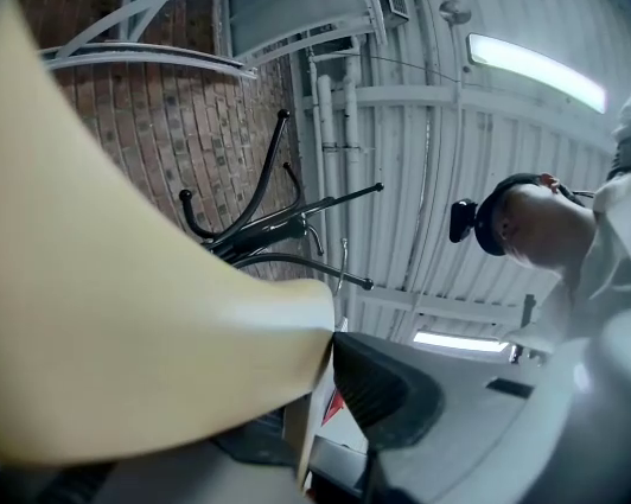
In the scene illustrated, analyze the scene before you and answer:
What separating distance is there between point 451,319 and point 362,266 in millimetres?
1364

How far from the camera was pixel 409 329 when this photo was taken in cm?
219.5

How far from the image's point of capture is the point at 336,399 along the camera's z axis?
456mm

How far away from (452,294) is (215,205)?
230.9 cm

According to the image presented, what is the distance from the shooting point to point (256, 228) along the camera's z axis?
273 mm

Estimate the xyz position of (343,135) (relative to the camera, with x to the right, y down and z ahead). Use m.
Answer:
(0.201, -0.826, 1.125)

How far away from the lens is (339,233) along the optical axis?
1.484 m

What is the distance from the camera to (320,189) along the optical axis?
1.275m

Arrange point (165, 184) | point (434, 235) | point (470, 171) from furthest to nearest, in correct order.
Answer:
point (434, 235) > point (470, 171) > point (165, 184)

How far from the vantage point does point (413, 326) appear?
2151 mm

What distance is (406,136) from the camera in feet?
3.913

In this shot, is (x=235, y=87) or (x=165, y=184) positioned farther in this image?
(x=235, y=87)

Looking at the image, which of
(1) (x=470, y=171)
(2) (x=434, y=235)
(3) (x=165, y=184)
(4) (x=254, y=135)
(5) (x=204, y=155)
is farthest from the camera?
(2) (x=434, y=235)

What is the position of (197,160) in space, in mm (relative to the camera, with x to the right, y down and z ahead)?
(-464, -357, 578)

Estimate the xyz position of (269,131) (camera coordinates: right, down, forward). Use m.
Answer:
(-0.270, -0.717, 0.915)

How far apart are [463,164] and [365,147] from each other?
82.3 cm

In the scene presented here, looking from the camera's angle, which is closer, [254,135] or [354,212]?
[254,135]

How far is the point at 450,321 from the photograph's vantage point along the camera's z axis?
74.79 inches

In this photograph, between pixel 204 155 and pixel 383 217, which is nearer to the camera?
pixel 204 155

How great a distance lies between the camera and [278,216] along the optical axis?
328 mm

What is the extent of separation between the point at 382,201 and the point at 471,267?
3.752 ft

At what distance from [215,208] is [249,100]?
603 millimetres

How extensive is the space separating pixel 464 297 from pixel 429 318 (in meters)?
0.511
